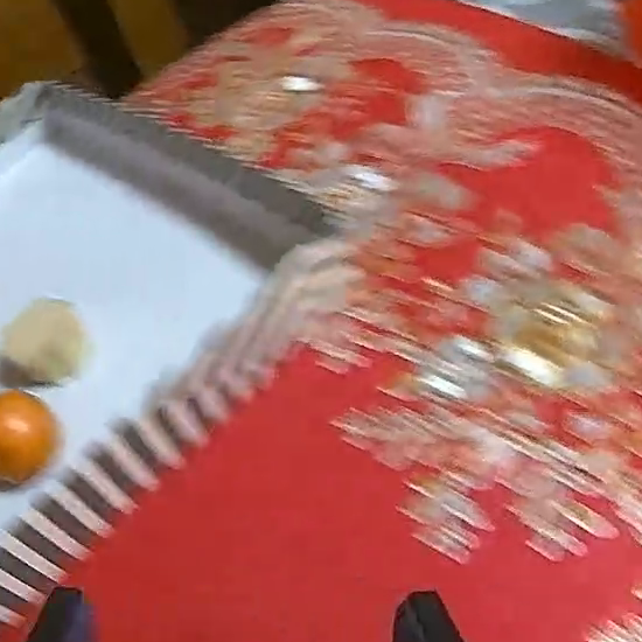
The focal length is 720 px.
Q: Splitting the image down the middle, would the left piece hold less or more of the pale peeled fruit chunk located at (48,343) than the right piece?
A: more
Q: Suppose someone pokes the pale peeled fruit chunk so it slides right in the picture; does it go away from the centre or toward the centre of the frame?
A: toward the centre
